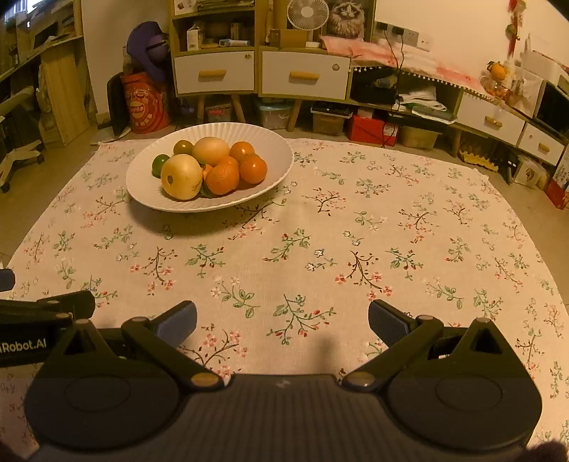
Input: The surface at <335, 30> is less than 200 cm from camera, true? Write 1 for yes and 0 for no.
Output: 1
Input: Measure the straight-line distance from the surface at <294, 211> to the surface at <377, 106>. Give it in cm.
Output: Taking depth into account, the surface at <294, 211> and the surface at <377, 106> are 98.7 cm apart.
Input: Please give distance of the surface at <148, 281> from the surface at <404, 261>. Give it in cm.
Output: Measured point to point, the surface at <148, 281> and the surface at <404, 261> are 25.7 cm apart.
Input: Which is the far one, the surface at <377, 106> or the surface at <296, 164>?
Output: Between the surface at <377, 106> and the surface at <296, 164>, the greater distance from the camera belongs to the surface at <377, 106>.
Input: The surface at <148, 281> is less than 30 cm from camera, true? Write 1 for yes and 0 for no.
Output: 1
